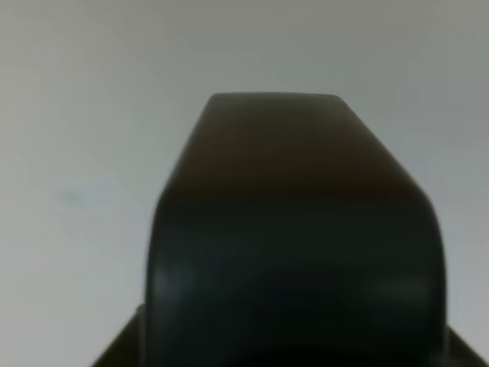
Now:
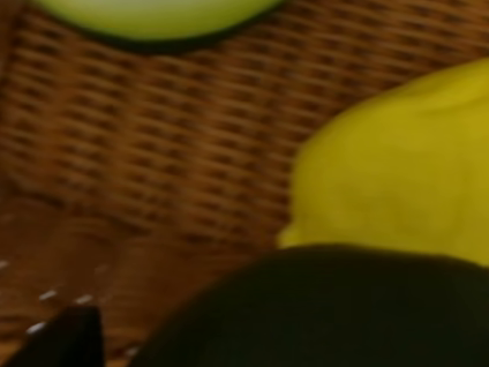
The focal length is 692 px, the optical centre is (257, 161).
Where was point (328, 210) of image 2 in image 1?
out of view
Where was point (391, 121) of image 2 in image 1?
out of view
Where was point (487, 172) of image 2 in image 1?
out of view
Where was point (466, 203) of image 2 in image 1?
out of view
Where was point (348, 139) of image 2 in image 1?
out of view
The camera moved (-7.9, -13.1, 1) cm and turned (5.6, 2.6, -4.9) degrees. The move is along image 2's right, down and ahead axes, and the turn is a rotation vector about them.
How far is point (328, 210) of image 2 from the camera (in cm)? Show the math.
In image 1: out of view, so can't triangulate
Depth by eye: about 19.6 cm
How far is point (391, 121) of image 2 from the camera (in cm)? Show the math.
In image 1: out of view, so can't triangulate
Depth by eye: about 19.6 cm
